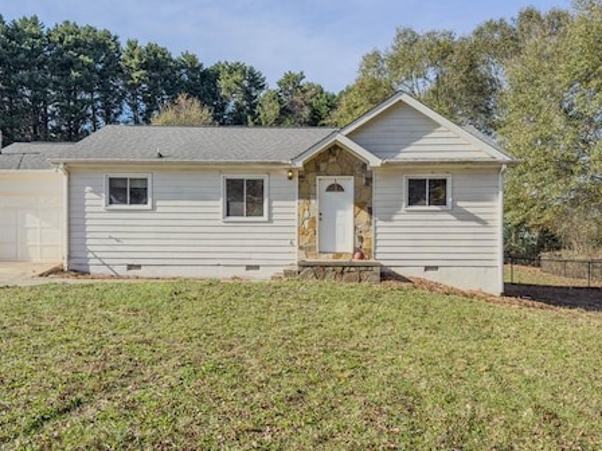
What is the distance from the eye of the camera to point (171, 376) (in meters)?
5.01

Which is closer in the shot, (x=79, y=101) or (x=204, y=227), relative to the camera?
(x=204, y=227)

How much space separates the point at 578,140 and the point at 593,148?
84 cm

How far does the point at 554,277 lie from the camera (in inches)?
774

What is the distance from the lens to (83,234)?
12302 mm

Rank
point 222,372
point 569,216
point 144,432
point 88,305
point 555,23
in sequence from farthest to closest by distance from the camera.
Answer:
point 555,23 > point 569,216 > point 88,305 > point 222,372 > point 144,432

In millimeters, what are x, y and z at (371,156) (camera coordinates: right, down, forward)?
(1651, -1605, 11607)

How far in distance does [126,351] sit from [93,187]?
7664 mm

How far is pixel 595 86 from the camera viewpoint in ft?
59.2

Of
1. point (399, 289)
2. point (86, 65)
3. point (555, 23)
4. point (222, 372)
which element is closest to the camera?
point (222, 372)

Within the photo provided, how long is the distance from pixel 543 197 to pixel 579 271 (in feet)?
10.5

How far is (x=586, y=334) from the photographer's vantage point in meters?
7.98

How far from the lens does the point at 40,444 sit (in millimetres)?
3534

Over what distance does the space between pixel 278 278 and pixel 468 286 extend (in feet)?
15.3

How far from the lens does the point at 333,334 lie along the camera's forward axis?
693 centimetres

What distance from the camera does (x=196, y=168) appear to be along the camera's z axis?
12282mm

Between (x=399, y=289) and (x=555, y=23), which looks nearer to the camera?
(x=399, y=289)

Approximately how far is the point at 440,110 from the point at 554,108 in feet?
37.7

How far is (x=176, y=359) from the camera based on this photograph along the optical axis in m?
5.57

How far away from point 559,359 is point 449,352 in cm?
146

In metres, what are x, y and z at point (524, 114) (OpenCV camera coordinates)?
(9.21, -4.53, 20.51)

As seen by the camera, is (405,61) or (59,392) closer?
(59,392)

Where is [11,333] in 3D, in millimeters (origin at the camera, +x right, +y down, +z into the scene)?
(-3696, 1385, 6206)
